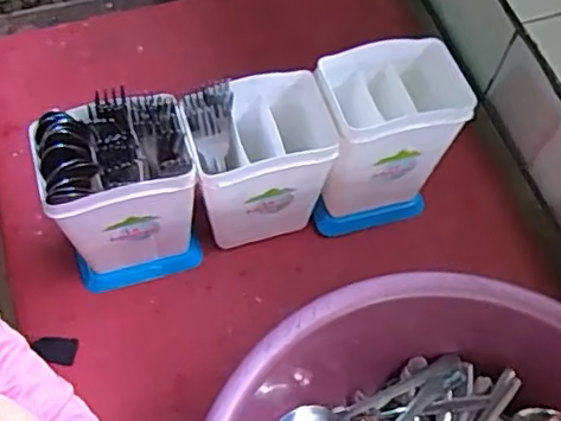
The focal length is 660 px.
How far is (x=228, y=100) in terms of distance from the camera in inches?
22.61

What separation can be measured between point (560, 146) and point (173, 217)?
1.353ft

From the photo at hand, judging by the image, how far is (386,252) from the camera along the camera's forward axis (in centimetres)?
69.4

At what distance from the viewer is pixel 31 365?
37.2 centimetres

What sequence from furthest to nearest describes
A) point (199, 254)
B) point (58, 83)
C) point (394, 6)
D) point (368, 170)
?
point (394, 6)
point (58, 83)
point (199, 254)
point (368, 170)

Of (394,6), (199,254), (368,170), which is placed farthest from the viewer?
(394,6)

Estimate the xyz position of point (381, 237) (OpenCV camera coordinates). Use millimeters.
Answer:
(105, 29, 695)

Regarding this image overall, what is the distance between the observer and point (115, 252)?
606 millimetres

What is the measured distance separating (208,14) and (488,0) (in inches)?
17.65

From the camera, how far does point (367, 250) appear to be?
27.10 inches

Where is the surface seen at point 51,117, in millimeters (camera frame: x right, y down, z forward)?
(-182, -74, 525)

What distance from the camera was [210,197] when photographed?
55.4cm

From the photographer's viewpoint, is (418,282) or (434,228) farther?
(434,228)

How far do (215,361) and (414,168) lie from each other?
261 mm

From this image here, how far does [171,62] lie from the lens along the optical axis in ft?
2.647

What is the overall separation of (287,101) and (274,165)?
0.101 m

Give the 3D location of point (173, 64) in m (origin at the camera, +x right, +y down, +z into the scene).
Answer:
(-0.130, -0.178, 0.808)

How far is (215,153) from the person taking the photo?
0.587 meters

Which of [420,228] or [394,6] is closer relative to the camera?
[420,228]

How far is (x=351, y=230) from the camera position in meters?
0.686

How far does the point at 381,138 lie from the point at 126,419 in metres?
0.330

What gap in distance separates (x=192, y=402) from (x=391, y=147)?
0.288 meters
